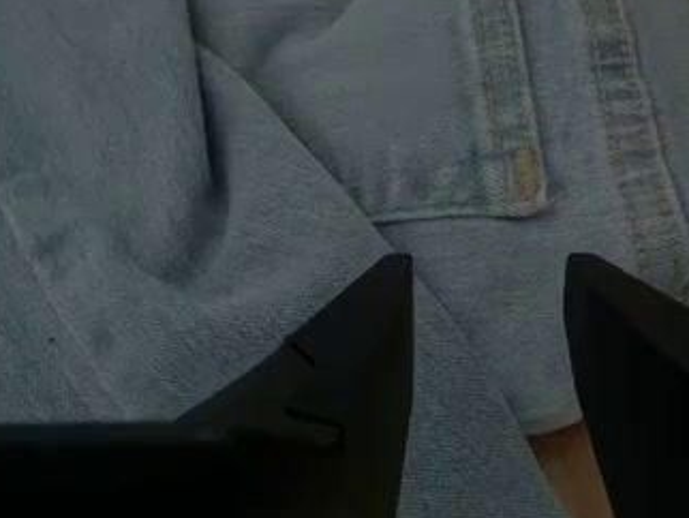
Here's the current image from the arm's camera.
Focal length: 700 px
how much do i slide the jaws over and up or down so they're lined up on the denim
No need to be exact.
I'd say 0.04 m to the left and 0.02 m up.
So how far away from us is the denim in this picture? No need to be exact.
0.18 m.
